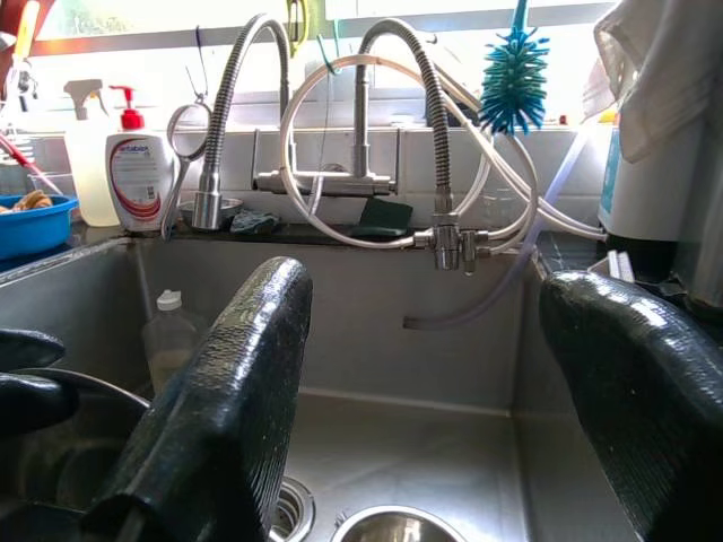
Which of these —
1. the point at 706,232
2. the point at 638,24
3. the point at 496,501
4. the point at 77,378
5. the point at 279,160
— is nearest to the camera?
the point at 77,378

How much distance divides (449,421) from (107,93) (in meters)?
0.637

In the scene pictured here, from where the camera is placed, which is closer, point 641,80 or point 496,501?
point 641,80

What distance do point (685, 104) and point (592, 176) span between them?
6.11 inches

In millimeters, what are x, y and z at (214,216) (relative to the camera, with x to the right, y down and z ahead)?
(-136, -44, 414)

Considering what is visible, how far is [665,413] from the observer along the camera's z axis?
61 millimetres

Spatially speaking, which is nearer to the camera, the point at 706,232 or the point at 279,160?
the point at 706,232

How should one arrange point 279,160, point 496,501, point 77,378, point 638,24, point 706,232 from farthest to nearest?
point 279,160, point 496,501, point 638,24, point 706,232, point 77,378

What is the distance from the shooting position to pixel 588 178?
521 millimetres

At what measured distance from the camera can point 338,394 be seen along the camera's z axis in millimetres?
636

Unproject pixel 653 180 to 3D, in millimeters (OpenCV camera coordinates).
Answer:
(257, -74, 396)

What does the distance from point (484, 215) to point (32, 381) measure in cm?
47.4

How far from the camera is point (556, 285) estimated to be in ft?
0.304

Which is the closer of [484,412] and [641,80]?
[641,80]

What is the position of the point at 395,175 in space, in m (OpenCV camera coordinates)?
(0.041, -0.109, 0.555)

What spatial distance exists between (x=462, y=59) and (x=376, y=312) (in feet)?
1.107

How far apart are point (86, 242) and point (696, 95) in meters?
0.678

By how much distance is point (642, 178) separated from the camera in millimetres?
402

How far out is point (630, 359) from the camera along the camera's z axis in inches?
2.69

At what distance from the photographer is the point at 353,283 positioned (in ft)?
1.918

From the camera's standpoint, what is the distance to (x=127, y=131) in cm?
60.2

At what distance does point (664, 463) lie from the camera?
6.2 centimetres

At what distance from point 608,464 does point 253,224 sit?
0.552 metres
